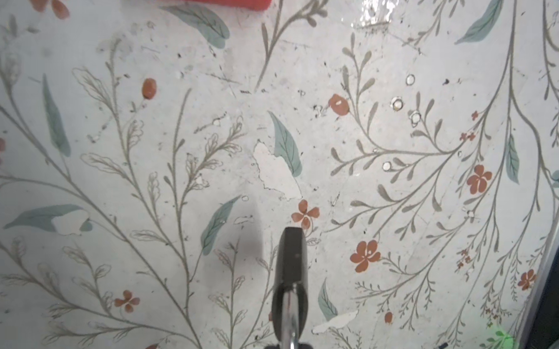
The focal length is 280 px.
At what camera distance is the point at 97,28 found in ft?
0.38

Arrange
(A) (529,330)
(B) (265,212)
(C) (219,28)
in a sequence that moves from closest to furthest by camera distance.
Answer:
(C) (219,28), (B) (265,212), (A) (529,330)

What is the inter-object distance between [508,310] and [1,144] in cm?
31.6

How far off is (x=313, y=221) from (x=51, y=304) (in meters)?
0.14

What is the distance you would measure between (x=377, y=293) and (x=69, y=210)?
6.78 inches

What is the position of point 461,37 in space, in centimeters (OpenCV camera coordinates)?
(8.8, -6.1, 13.9)

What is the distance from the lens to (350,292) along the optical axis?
16.7cm

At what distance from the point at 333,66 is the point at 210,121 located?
2.42 inches

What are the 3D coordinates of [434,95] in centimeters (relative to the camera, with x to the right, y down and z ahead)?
(7.9, -3.7, 14.4)

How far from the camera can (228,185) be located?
0.14 metres

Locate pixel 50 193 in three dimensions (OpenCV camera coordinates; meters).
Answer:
(-0.102, 0.009, 0.128)

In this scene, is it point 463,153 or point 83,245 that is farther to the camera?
point 463,153

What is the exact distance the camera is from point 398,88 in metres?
0.14

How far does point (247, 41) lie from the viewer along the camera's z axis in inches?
4.93

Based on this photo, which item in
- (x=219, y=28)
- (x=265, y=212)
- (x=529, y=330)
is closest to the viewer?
(x=219, y=28)

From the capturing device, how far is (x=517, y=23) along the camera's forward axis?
0.466 feet

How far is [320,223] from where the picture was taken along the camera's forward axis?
152 mm

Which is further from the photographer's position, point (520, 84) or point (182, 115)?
point (520, 84)

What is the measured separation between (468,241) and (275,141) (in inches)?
5.46

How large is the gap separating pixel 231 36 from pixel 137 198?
81mm

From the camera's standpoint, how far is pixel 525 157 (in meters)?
0.16

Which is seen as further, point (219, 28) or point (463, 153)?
point (463, 153)

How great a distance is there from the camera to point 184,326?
6.08 inches
